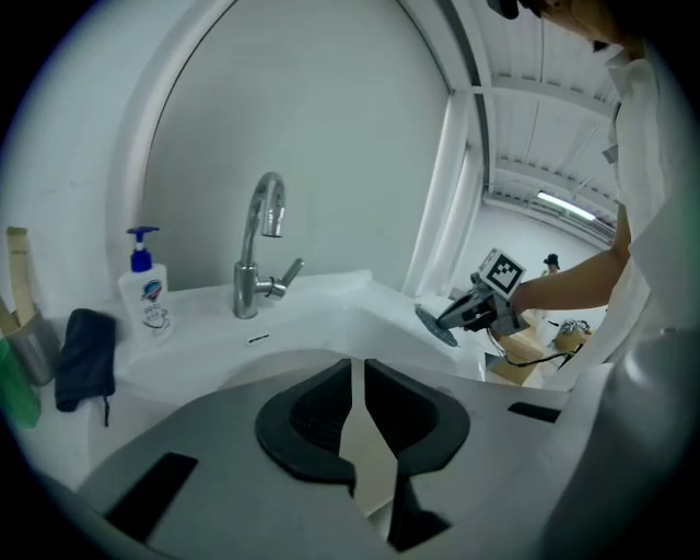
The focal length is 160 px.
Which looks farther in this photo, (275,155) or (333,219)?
(333,219)

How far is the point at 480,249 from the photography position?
122.44 inches

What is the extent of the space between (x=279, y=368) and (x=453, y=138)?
1.875 metres

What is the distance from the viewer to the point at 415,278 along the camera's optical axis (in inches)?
55.72

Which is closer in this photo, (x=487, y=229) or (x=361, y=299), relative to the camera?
(x=361, y=299)

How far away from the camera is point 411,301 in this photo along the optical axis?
627mm

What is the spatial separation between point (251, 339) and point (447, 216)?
1.590 m

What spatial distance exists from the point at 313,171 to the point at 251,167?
20.3 centimetres

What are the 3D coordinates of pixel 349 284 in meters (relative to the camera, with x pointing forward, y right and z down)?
(0.606, -0.020, 0.022)

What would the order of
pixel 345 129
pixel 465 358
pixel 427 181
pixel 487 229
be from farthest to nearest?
1. pixel 487 229
2. pixel 427 181
3. pixel 345 129
4. pixel 465 358

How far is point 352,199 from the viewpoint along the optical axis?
2.166 feet

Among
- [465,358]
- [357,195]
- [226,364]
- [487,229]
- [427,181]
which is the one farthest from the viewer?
[487,229]

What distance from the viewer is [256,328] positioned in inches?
11.02

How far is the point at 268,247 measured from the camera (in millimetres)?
474

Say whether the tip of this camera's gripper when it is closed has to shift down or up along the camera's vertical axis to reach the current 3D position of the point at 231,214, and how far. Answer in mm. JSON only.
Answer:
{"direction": "up", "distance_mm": 221}

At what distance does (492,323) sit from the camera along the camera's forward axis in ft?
0.872

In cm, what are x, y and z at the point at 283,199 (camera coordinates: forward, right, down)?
(16.5, -7.8, -8.8)

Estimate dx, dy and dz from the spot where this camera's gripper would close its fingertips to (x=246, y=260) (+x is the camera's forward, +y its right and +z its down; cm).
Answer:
(15.3, -20.0, -8.5)

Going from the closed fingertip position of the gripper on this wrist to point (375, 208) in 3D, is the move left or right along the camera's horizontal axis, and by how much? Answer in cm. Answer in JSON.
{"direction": "right", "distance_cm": 9.6}

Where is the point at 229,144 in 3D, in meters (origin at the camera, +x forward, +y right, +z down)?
(0.281, -0.309, -0.330)

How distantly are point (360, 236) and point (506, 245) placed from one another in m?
3.968

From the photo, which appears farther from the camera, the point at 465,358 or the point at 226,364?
the point at 465,358

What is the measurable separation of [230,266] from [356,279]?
1.412 ft

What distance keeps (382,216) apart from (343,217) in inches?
11.34

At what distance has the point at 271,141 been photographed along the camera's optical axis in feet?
1.154

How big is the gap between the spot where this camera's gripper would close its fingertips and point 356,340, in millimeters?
391

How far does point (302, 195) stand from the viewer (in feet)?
1.613
